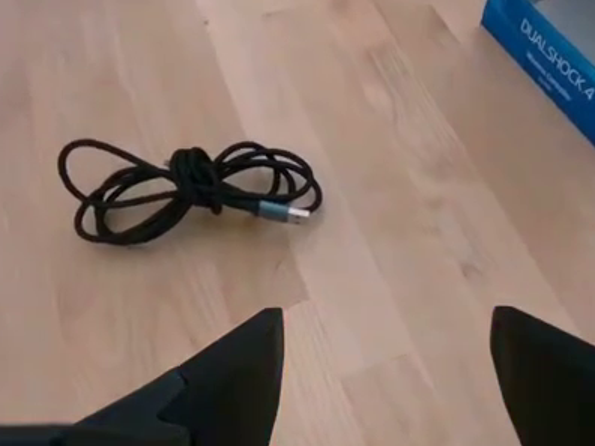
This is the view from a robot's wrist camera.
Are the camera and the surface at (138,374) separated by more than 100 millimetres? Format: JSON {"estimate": true}
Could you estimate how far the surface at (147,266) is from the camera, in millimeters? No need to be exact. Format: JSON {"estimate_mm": 303}
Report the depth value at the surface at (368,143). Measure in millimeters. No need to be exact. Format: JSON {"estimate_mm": 341}
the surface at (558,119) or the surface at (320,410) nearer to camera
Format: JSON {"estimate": "surface at (320,410)"}
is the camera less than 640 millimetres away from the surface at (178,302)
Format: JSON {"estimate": true}
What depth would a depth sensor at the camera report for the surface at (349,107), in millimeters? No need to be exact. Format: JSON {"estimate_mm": 358}
